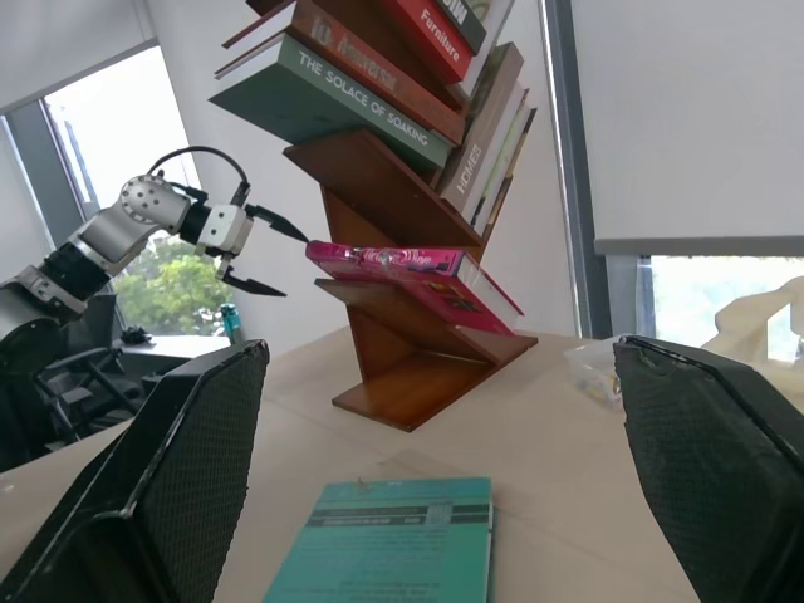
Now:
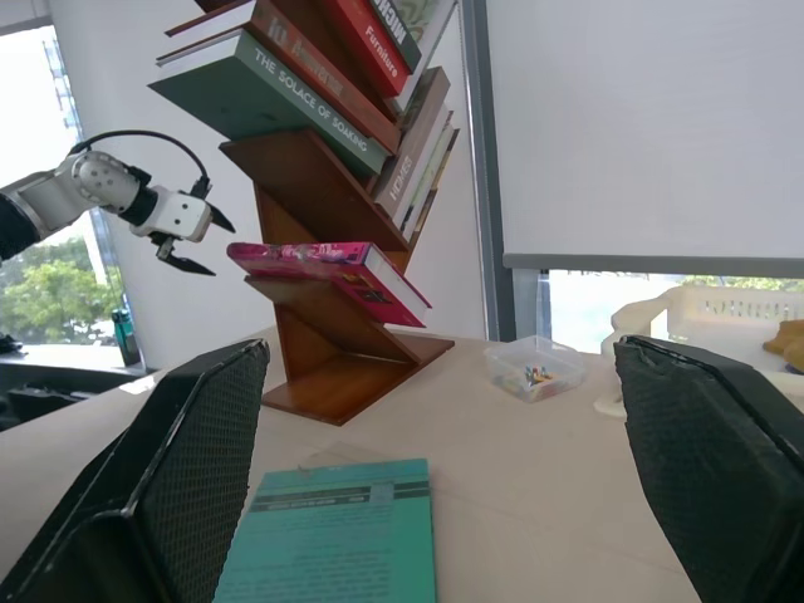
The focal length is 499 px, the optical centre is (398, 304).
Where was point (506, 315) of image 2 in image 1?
[600, 307]
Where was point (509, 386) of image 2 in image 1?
[594, 392]
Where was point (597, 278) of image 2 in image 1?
[709, 261]
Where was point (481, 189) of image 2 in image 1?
[568, 170]
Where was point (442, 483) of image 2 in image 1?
[511, 504]
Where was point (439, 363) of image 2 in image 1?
[519, 363]
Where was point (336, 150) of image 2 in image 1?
[394, 146]
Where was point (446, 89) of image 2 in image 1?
[519, 66]
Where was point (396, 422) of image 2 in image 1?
[467, 430]
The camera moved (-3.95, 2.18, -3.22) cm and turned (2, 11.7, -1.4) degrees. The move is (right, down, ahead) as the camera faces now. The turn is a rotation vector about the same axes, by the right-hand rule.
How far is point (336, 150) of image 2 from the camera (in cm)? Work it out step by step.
Match in image 1: (394, 146)
Lens distortion: small
With the camera's turn undone = (394, 146) rotated by (-2, -11.7, 1.4) degrees = (295, 160)
Shift in x = 295 - 336 = -41 px
Pixels from centre = 295 - 398 = -103 px
Depth = (focal length * move right - pixels from centre * move ahead) / shift = (499 * (-3.95) - (-103) * (-3.22)) / (-41) = (-1971.05 - 331.66) / (-41) = -2302.71 / (-41) = 56.2 cm
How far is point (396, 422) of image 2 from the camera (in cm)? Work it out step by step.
Match in image 1: (467, 430)
Lens distortion: small
With the camera's turn undone = (467, 430) rotated by (-2, -11.7, 1.4) degrees = (361, 448)
Shift in x = 361 - 396 = -35 px
Pixels from centre = 361 - 398 = -37 px
Depth = (focal length * move right - pixels from centre * move ahead) / shift = (499 * (-3.95) - (-37) * (-3.22)) / (-35) = (-1971.05 - 119.14) / (-35) = -2090.19 / (-35) = 59.7 cm
